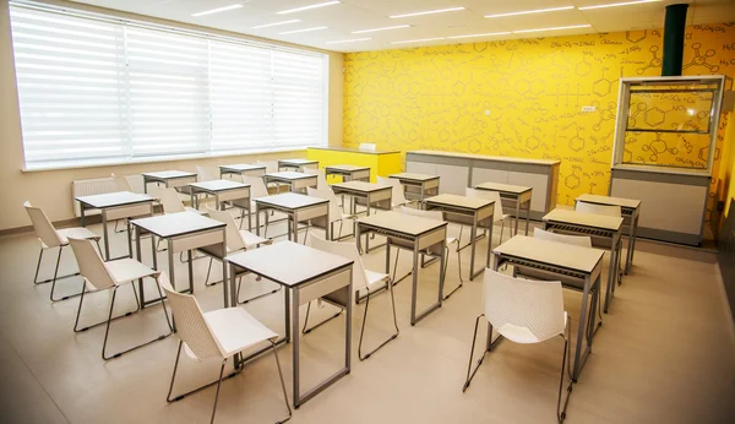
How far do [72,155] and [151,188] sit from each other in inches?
92.3

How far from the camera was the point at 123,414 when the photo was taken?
264 centimetres

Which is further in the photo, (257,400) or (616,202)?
(616,202)

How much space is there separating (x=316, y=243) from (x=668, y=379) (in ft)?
8.62

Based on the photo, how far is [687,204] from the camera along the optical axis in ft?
20.3

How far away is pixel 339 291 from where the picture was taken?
318 centimetres

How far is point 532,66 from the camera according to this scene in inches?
345

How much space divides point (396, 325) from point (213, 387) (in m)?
1.46

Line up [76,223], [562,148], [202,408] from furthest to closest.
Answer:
1. [562,148]
2. [76,223]
3. [202,408]

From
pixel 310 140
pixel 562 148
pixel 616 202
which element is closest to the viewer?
pixel 616 202

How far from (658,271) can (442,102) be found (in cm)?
592

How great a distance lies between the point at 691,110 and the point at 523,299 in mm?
5531

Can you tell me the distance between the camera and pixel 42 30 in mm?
6441

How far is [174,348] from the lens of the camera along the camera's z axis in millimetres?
3381

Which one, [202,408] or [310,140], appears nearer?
[202,408]

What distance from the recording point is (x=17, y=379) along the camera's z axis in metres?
2.96

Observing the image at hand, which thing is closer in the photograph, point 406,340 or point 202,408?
point 202,408

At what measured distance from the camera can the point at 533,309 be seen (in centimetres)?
271

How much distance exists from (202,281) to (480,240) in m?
3.65

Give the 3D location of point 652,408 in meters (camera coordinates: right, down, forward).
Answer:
(1.75, 1.21, 2.82)

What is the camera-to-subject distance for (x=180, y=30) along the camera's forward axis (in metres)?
8.04

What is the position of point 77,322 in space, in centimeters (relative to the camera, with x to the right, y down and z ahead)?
(-232, 89, 369)

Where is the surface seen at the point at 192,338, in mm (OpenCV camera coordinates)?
(-917, 666, 2414)
